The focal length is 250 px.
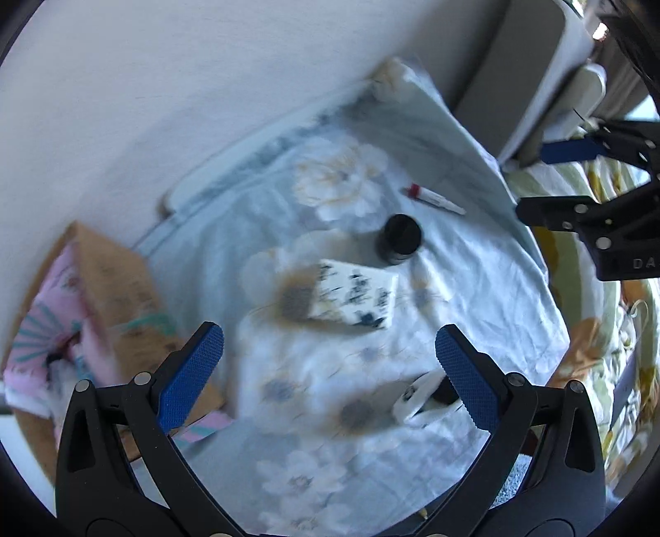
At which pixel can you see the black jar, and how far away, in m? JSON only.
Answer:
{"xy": [399, 238], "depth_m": 0.208}

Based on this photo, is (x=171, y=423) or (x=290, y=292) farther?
(x=290, y=292)

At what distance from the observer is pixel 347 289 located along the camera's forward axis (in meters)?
0.196

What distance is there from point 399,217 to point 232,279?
15.6 centimetres

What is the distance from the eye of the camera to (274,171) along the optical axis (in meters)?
0.245

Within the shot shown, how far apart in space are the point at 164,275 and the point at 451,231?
29.3cm

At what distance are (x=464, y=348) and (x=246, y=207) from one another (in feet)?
0.719

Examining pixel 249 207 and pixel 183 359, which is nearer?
pixel 183 359

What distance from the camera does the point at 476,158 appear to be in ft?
0.752

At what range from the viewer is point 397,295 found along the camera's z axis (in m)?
0.218

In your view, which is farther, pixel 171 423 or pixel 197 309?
pixel 197 309

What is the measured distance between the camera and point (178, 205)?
229mm

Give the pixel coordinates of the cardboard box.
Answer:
[120, 289]

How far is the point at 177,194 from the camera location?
22.8cm

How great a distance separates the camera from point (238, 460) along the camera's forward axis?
0.169 meters

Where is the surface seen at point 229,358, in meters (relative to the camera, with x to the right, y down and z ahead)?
(-0.087, 0.082, 0.195)

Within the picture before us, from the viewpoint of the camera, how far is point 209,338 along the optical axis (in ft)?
0.302

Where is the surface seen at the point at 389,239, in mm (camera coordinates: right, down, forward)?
(49, -20, 208)

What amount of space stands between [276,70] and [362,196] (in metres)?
0.157
